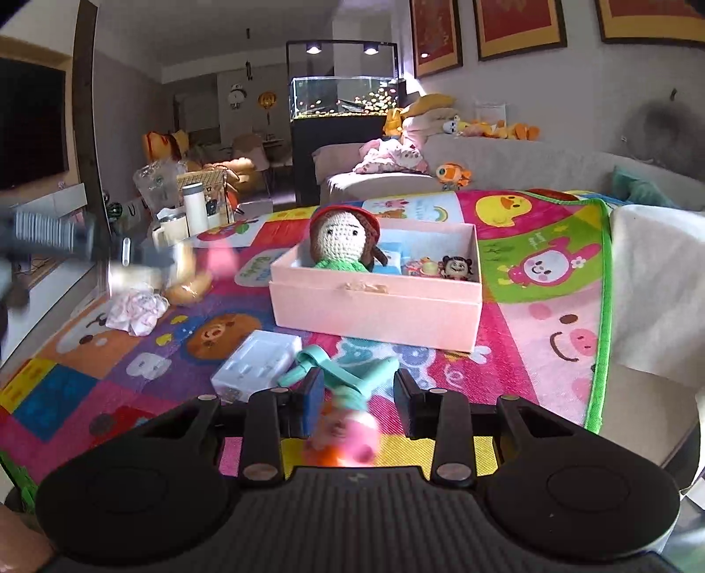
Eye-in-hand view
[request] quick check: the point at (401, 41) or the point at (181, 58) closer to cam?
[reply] Should be the point at (401, 41).
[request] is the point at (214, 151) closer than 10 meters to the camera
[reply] yes
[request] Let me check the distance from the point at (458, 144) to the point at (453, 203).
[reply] Just about 1.25 meters.
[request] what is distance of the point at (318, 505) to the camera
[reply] It's 0.05 meters away.
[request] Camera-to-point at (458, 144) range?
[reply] It's roughly 1.62 meters from the lens.
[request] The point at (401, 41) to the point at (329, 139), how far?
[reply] ~1.23 meters
